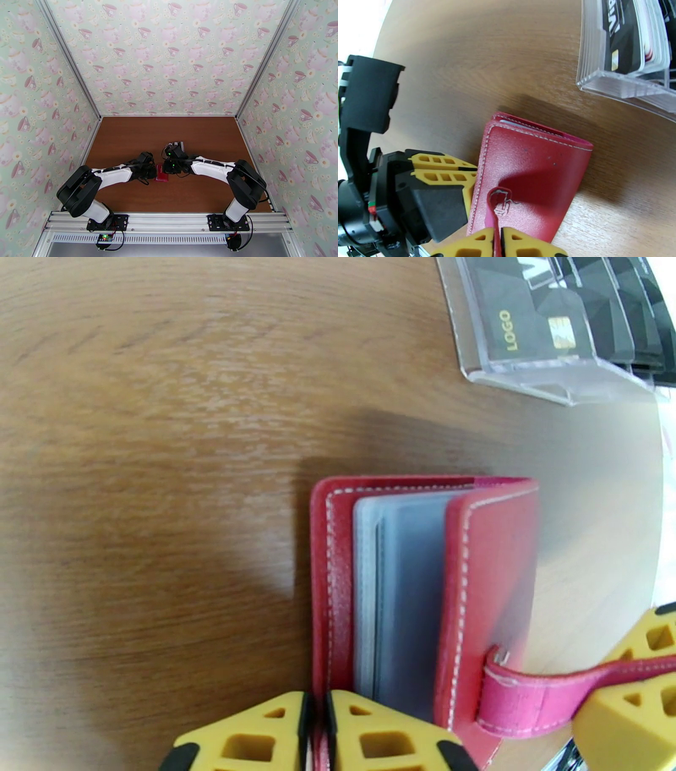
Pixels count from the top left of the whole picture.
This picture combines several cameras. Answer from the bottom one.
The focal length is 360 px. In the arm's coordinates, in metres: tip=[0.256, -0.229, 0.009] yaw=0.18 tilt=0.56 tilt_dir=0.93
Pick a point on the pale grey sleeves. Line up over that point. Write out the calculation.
Pale grey sleeves: at (406, 595)
Where the gripper would land: (328, 692)
Offset right in the image ≈ 0.011 m
Offset up in the image ≈ 0.033 m
Image right, in the arm's axes = (cos(yaw), sin(yaw)) = (cos(0.18), sin(0.18)) = (0.984, 0.179)
Image up, in the arm's axes = (-sin(yaw), cos(yaw)) = (-0.179, 0.984)
Move = offset right * image right + offset up * image up = 0.011 * (0.984, 0.179) + 0.033 * (-0.179, 0.984) = (0.005, 0.034) m
Target = tip + move = (0.256, -0.229) + (0.005, 0.034) = (0.261, -0.195) m
Length of the move = sqrt(0.005^2 + 0.034^2) = 0.034 m
Lined up before moving (within 0.02 m)? 0.034 >= 0.02, so no
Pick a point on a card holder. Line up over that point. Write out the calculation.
Card holder: at (494, 577)
Where the gripper would land: (328, 692)
Offset right in the image ≈ 0.033 m
Offset up in the image ≈ 0.036 m
Image right, in the arm's axes = (cos(yaw), sin(yaw)) = (cos(0.18), sin(0.18)) = (0.984, 0.179)
Image up, in the arm's axes = (-sin(yaw), cos(yaw)) = (-0.179, 0.984)
Move = offset right * image right + offset up * image up = 0.033 * (0.984, 0.179) + 0.036 * (-0.179, 0.984) = (0.026, 0.041) m
Target = tip + move = (0.256, -0.229) + (0.026, 0.041) = (0.282, -0.188) m
Length of the move = sqrt(0.026^2 + 0.041^2) = 0.049 m
Lined up before moving (within 0.02 m)? 0.049 >= 0.02, so no
